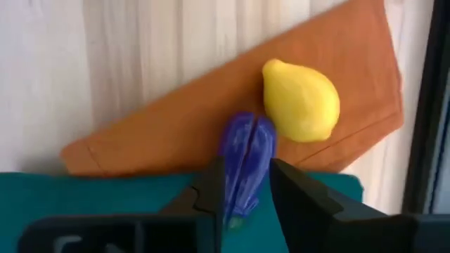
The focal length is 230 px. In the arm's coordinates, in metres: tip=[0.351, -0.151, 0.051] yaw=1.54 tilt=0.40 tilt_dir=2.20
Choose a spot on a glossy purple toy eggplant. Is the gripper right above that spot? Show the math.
Glossy purple toy eggplant: pixel (247, 148)
Where the gripper would land: (230, 157)
Offset right in the picture ~ 0.010 m
Offset up in the picture ~ 0.004 m
Picture right, in the arm's axes = (cos(yaw), sin(yaw)) = (cos(1.54), sin(1.54)) = (0.031, 1.000)
Picture up, in the arm's axes = (-sin(yaw), cos(yaw)) = (-1.000, 0.031)
Move = offset right * picture right + offset up * picture up = 0.010 * (0.031, 1.000) + 0.004 * (-1.000, 0.031) = (-0.004, 0.010) m
Goal = tip + move = (0.351, -0.151) + (-0.004, 0.010) = (0.347, -0.141) m
Length of the move = sqrt((-0.004)**2 + 0.010**2) = 0.011 m
Lined up (within 0.02 m)? 0.011 < 0.02, so yes
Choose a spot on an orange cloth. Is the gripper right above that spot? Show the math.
Orange cloth: pixel (162, 141)
Where the gripper would land: (230, 157)
Offset right in the picture ~ -0.036 m
Offset up in the picture ~ 0.008 m
Picture right, in the arm's axes = (cos(yaw), sin(yaw)) = (cos(1.54), sin(1.54)) = (0.031, 1.000)
Picture up, in the arm's axes = (-sin(yaw), cos(yaw)) = (-1.000, 0.031)
Move = offset right * picture right + offset up * picture up = -0.036 * (0.031, 1.000) + 0.008 * (-1.000, 0.031) = (-0.009, -0.036) m
Goal = tip + move = (0.351, -0.151) + (-0.009, -0.036) = (0.342, -0.187) m
Length of the move = sqrt((-0.009)**2 + (-0.036)**2) = 0.037 m
Lined up (within 0.02 m)? 0.037 >= 0.02, so no
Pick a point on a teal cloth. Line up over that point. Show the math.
Teal cloth: pixel (38, 196)
Where the gripper would land: (230, 157)
Offset right in the picture ~ -0.097 m
Offset up in the picture ~ -0.015 m
Picture right, in the arm's axes = (cos(yaw), sin(yaw)) = (cos(1.54), sin(1.54)) = (0.031, 1.000)
Picture up, in the arm's axes = (-sin(yaw), cos(yaw)) = (-1.000, 0.031)
Move = offset right * picture right + offset up * picture up = -0.097 * (0.031, 1.000) + (-0.015) * (-1.000, 0.031) = (0.012, -0.097) m
Goal = tip + move = (0.351, -0.151) + (0.012, -0.097) = (0.363, -0.248) m
Length of the move = sqrt(0.012**2 + (-0.097)**2) = 0.098 m
Lined up already (within 0.02 m)? 0.098 >= 0.02, so no
